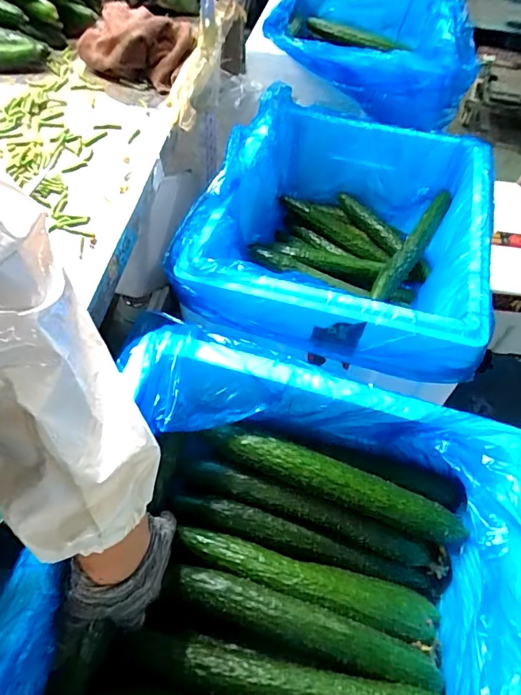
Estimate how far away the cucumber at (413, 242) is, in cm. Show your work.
Opposite edges: (450, 196), (373, 299)
Physical size: about 21.5 cm
Size in pixels = sqrt((450 - 373)^2 + (299 - 196)^2) = 129 px
Focal length: about 460 px
Distance = focal length * physical size / size in pixels = 460 * 21.5 / 129 = 76.7 cm
